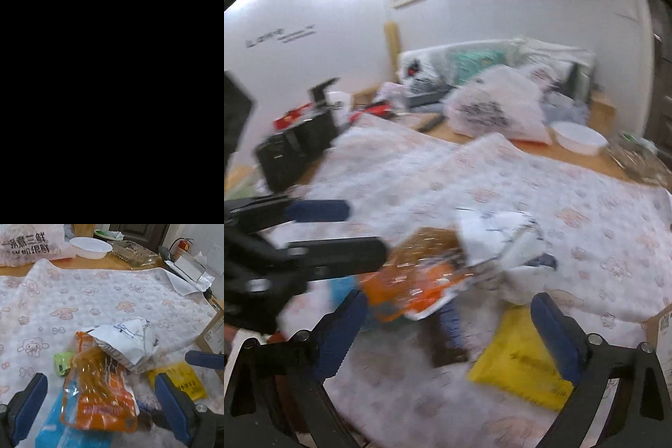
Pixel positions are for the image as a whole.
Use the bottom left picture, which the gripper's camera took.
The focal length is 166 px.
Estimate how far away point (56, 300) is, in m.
0.32
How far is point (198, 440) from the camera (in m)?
0.05
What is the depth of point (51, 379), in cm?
20.6
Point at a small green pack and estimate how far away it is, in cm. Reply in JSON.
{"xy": [62, 362], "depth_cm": 21.8}
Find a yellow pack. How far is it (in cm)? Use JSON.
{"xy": [181, 383], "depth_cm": 22.3}
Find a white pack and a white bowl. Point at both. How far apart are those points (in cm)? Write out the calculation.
White pack: at (126, 342), depth ≈ 19.8 cm
White bowl: at (91, 247), depth ≈ 50.0 cm
Difference in the image plane ≈ 29.5 cm
Depth difference = 50.0 - 19.8 = 30.2 cm
Straight-line distance = √(difference in the image plane² + depth difference²) = √(29.5² + 30.2²) = 42.2 cm
